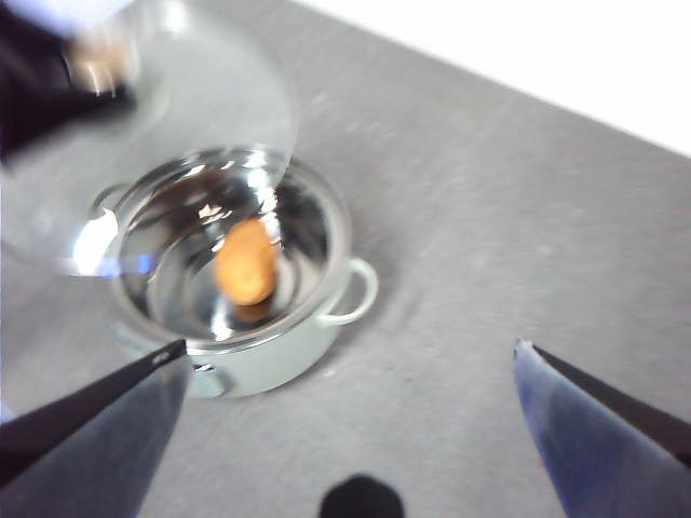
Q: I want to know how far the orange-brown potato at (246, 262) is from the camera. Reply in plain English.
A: About 486 mm.
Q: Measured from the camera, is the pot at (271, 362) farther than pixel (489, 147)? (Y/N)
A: N
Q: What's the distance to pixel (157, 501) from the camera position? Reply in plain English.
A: The depth is 466 mm.
